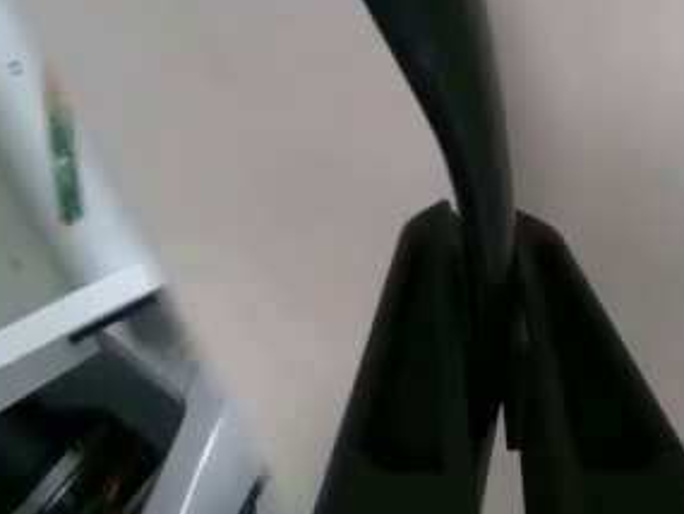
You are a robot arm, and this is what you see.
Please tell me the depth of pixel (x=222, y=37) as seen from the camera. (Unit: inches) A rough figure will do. Its depth is about 6 inches.
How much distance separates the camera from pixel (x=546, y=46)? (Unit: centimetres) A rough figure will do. Approximately 14 centimetres.
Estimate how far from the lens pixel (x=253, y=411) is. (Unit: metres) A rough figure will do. The depth is 0.15 metres.
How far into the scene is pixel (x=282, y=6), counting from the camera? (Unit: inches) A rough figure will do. Maybe 5 inches.
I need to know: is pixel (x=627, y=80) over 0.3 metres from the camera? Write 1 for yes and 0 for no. 0
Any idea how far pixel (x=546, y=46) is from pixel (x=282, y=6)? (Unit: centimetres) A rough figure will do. About 5 centimetres, straight-line.
